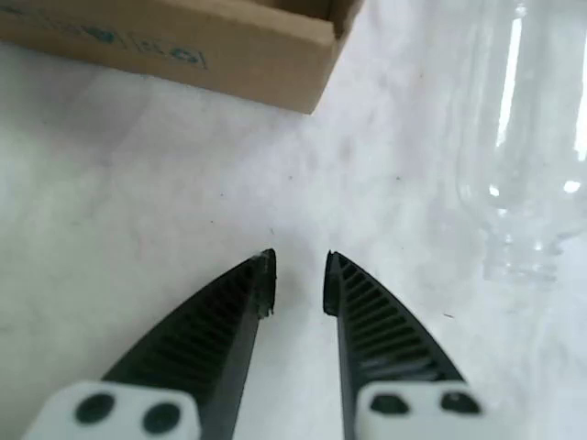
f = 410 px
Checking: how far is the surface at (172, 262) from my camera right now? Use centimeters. 17.2
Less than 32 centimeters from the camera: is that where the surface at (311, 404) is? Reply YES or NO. YES
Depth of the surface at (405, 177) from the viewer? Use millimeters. 185
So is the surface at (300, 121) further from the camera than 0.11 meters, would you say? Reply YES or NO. YES
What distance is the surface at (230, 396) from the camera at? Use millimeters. 94
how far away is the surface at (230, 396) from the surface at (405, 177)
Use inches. 4.9
